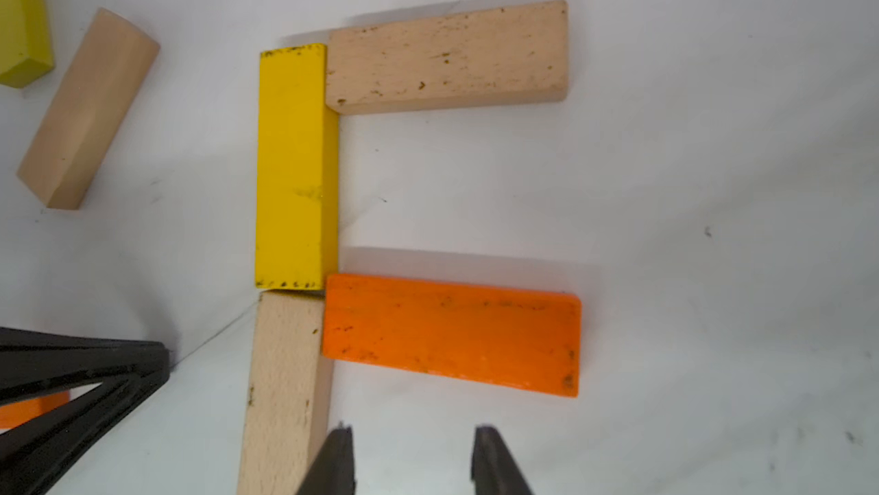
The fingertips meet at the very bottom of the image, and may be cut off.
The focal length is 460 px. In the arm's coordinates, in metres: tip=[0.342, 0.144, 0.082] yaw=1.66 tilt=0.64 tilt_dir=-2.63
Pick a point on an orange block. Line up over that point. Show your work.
Orange block: at (467, 331)
Where the gripper would land: (464, 381)
Offset right in the picture ≈ 0.001 m
Offset up in the picture ≈ 0.015 m
Picture right, in the arm's axes = (cos(yaw), sin(yaw)) = (cos(1.66), sin(1.66)) = (-0.089, 0.996)
Picture up, in the arm's axes = (-sin(yaw), cos(yaw)) = (-0.996, -0.089)
Move = offset right · picture right + offset up · picture up = 0.001 · (-0.089, 0.996) + 0.015 · (-0.996, -0.089) = (-0.015, 0.000) m
Goal = tip + move = (0.342, 0.144) + (-0.015, 0.000) = (0.327, 0.144) m
Length of the move = √((-0.015)² + 0.000²) = 0.015 m
Already lined up (within 0.02 m)? 0.015 < 0.02, so yes
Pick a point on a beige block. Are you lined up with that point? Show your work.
Beige block: at (486, 57)
Where the gripper would land: (464, 381)
Offset right in the picture ≈ 0.009 m
Offset up in the picture ≈ 0.102 m
Picture right, in the arm's axes = (cos(yaw), sin(yaw)) = (cos(1.66), sin(1.66)) = (-0.089, 0.996)
Picture up, in the arm's axes = (-sin(yaw), cos(yaw)) = (-0.996, -0.089)
Move = offset right · picture right + offset up · picture up = 0.009 · (-0.089, 0.996) + 0.102 · (-0.996, -0.089) = (-0.102, 0.000) m
Goal = tip + move = (0.342, 0.144) + (-0.102, 0.000) = (0.240, 0.144) m
Length of the move = √((-0.102)² + 0.000²) = 0.102 m
Lined up (within 0.02 m)? 0.102 ≥ 0.02, so no
